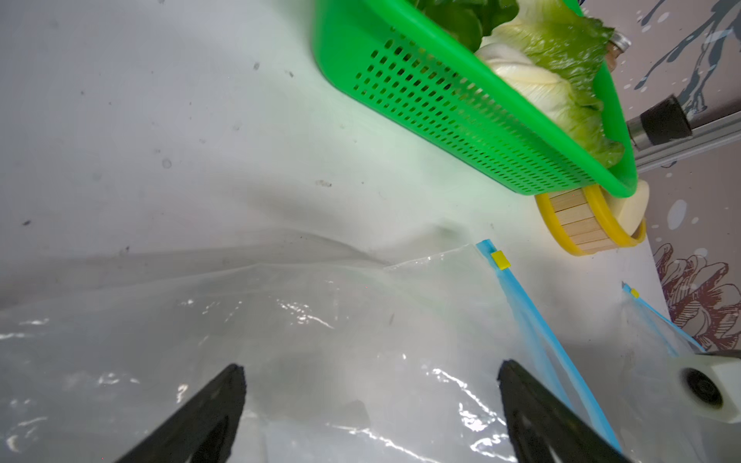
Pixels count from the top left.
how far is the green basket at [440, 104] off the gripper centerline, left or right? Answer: right 0.056 meters
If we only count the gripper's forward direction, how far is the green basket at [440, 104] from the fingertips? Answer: 0.159 meters
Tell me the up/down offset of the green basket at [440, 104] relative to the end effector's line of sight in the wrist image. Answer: up 0.076 meters
